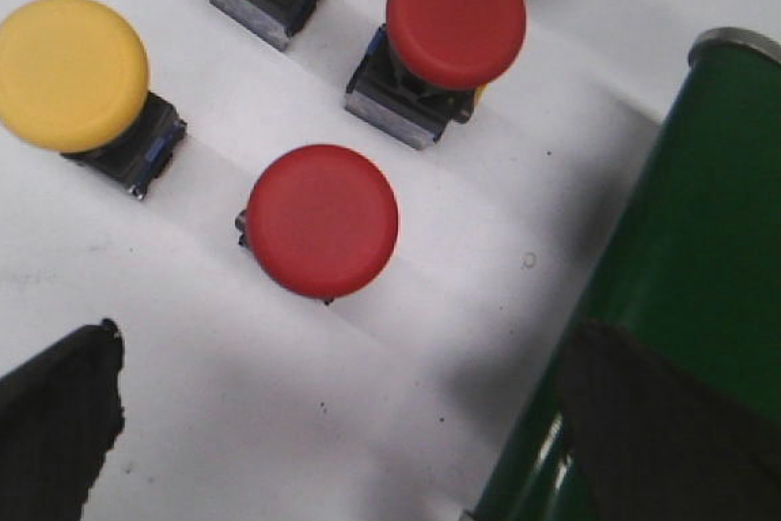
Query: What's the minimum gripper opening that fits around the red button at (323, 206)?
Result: 3.8 centimeters
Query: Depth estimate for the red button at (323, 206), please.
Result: 16.7 centimeters
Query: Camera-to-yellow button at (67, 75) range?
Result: 16.2 centimeters
